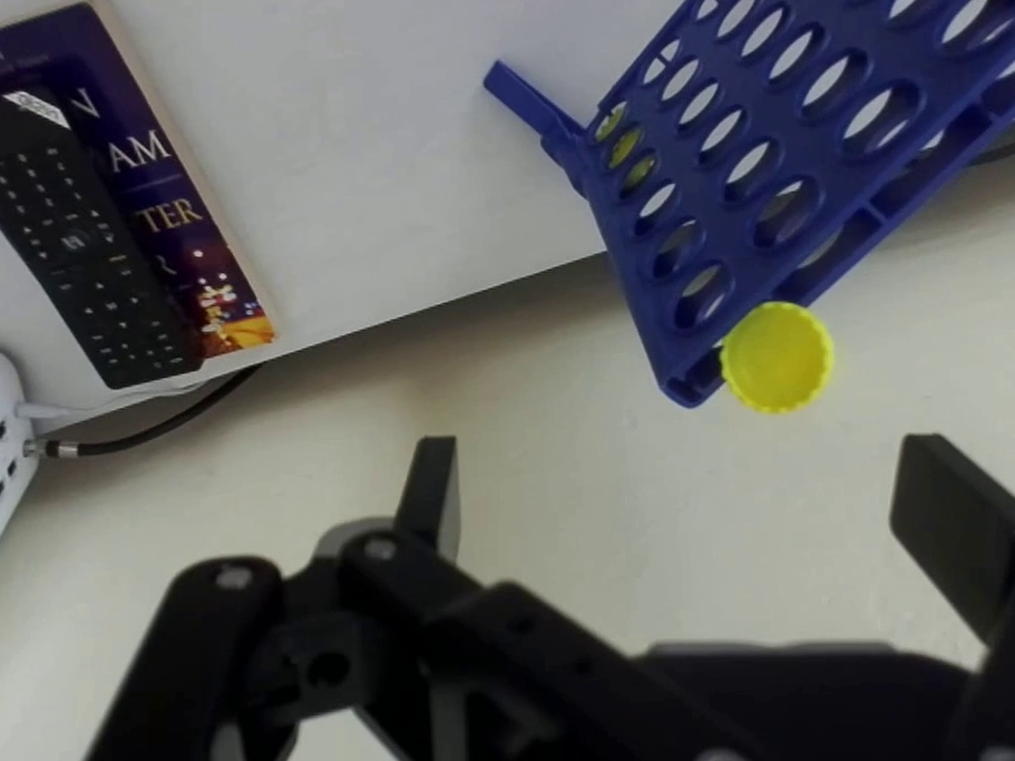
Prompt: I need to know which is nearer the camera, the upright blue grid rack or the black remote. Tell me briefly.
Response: Going with the upright blue grid rack.

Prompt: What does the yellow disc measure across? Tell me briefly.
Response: 31 mm

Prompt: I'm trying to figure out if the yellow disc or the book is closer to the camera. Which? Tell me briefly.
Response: Closer: the yellow disc

